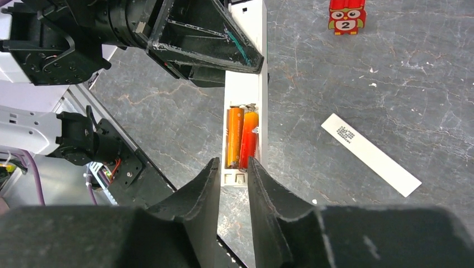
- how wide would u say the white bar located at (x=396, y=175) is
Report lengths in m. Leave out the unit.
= 0.028
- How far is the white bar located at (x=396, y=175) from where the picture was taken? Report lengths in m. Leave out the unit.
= 0.333
